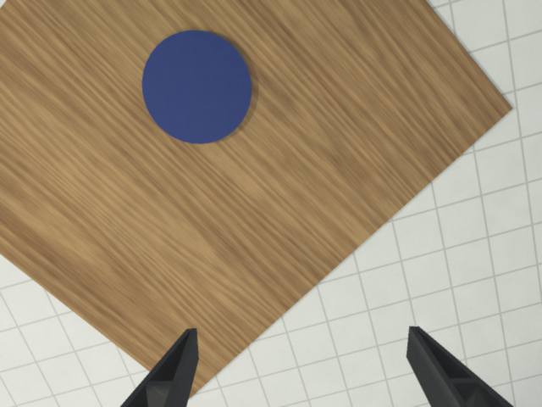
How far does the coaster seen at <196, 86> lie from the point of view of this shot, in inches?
13.1 inches.
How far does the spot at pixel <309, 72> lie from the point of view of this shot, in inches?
13.2 inches.
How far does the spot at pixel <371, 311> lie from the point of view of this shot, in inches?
15.7 inches.
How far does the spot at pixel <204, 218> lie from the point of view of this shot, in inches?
14.5 inches.
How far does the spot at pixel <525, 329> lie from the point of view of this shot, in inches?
16.0 inches.
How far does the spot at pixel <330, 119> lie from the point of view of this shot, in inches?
13.6 inches.
